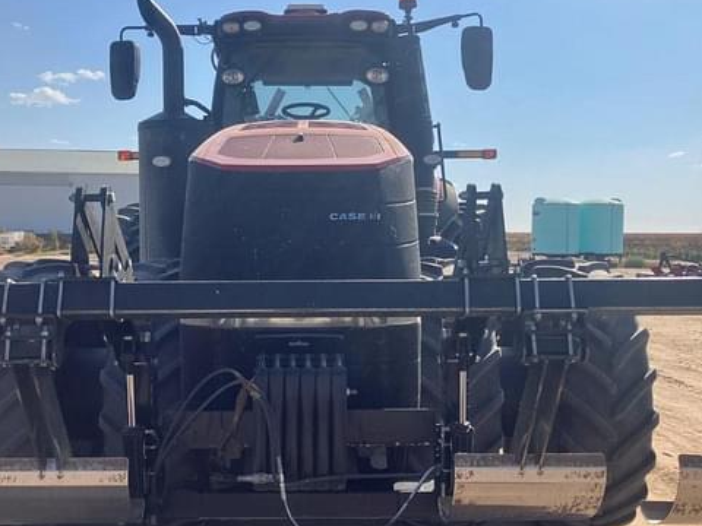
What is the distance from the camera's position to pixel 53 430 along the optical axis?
2.92 meters

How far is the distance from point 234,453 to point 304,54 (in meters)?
3.09

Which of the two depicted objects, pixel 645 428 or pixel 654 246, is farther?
pixel 654 246

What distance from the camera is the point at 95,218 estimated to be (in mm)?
3294

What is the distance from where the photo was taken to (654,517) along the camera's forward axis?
10.1ft

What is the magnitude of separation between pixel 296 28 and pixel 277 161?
6.68 ft

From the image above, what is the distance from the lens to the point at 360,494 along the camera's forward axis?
3.17m

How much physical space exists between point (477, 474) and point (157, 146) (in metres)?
3.11

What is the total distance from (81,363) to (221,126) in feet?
7.13

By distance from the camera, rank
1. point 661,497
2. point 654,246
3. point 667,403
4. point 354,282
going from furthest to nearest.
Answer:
1. point 654,246
2. point 667,403
3. point 661,497
4. point 354,282

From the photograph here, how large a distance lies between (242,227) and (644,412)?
6.40 feet

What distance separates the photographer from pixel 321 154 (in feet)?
11.9

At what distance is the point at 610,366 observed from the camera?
362cm

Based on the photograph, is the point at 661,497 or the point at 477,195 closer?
the point at 477,195

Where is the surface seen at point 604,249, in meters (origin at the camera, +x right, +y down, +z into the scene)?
(7.94, -0.43, 25.20)

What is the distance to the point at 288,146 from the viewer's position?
370 cm

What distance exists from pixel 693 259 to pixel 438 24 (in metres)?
31.9

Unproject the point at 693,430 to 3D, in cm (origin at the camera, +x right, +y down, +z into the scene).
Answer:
(281, 137, 658)

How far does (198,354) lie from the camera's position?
3.37 metres

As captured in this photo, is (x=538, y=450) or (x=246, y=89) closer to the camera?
(x=538, y=450)

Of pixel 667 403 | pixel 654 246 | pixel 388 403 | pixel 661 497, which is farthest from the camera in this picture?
pixel 654 246

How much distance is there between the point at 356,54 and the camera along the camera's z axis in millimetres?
5413

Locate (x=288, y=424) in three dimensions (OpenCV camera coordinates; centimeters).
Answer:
(-24, 63, 306)
